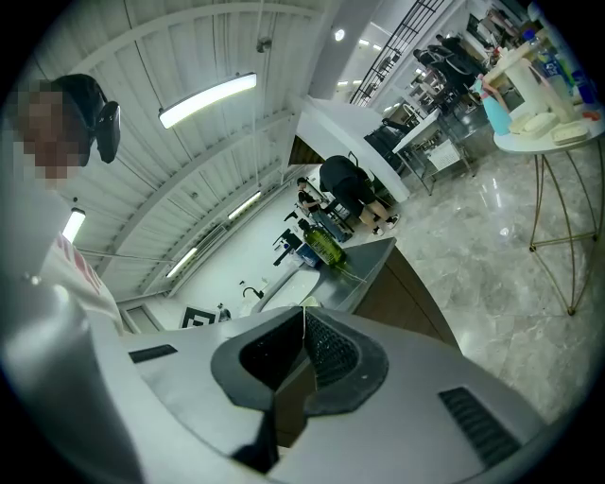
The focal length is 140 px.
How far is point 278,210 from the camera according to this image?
4.490 metres

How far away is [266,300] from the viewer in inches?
28.94

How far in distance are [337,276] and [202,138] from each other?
8.214ft

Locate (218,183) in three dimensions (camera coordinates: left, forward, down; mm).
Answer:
(1852, 2741, -1120)

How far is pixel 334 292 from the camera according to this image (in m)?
0.270

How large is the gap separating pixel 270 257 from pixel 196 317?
165.66 inches

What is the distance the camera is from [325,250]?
14.14 inches

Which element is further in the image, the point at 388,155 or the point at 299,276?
the point at 388,155

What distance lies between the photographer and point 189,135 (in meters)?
1.367

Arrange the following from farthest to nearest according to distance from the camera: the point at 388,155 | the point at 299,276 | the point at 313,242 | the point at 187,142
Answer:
the point at 388,155 > the point at 187,142 > the point at 299,276 > the point at 313,242

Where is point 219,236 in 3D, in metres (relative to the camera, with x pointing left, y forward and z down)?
(2.491, 3.865, 0.045)

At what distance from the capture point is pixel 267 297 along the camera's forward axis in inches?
29.64

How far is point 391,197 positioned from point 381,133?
1525 millimetres

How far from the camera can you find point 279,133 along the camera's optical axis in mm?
2868

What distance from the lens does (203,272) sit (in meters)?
3.765

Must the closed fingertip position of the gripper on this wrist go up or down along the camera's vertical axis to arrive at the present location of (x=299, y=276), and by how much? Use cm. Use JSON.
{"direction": "down", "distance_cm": 13.1}

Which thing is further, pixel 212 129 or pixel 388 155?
pixel 388 155

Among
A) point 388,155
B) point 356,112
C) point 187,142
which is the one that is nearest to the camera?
point 187,142

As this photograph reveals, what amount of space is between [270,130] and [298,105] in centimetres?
80.1

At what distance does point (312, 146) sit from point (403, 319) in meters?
3.518

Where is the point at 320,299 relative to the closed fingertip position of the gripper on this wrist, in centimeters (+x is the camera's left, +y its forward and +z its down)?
(-4.3, 18.3, 8.4)

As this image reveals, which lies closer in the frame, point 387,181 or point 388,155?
point 387,181

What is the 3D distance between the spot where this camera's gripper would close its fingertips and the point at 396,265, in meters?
0.224

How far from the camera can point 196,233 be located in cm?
305.2

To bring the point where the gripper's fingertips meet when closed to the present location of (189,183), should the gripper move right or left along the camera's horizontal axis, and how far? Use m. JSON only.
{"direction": "left", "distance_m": 2.004}

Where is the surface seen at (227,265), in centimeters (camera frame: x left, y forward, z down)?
(231.0, 395.4, 90.1)

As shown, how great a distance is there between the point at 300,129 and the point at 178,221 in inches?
131.82
